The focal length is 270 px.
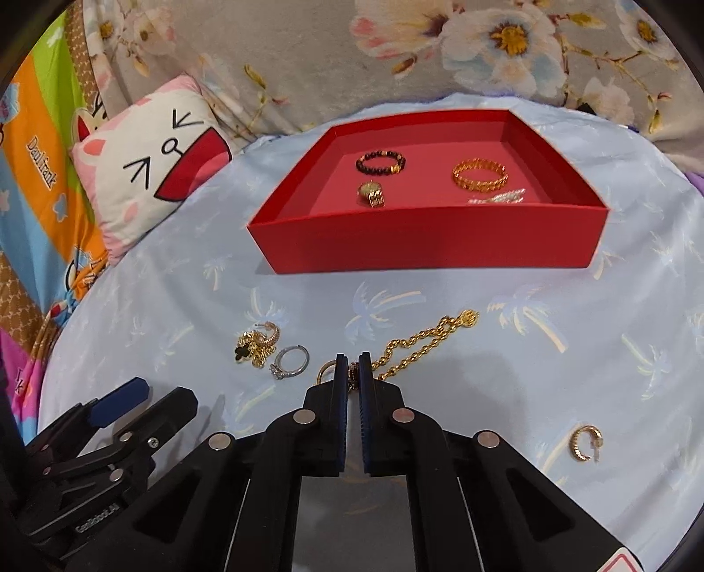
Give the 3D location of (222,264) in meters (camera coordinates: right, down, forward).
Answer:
(-0.131, -0.032, 0.248)

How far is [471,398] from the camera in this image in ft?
0.38

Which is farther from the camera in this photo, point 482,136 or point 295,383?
point 482,136

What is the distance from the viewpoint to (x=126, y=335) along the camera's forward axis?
0.724 ft

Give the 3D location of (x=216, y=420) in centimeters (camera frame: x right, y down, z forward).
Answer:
(-8.3, 7.5, 13.8)

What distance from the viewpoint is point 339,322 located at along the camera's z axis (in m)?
0.17

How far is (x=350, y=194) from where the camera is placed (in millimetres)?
267

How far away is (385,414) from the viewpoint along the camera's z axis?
81 millimetres

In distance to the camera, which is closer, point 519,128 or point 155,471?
point 155,471

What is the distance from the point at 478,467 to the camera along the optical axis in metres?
0.06

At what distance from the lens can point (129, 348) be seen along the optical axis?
0.20 metres

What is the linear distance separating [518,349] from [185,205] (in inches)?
21.96

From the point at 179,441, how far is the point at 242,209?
0.933ft

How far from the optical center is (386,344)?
0.483 feet

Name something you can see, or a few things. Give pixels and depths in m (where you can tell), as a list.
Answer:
- gold watch (371, 194): 0.229 m
- gold bangle (480, 174)
- gold chain bracelet (423, 348)
- silver ring (291, 361)
- red tray (431, 244): 0.158 m
- dark bead bracelet (381, 161)

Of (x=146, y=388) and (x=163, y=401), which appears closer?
(x=163, y=401)

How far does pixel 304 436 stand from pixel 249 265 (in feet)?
0.63

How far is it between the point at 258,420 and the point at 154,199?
1.605 feet
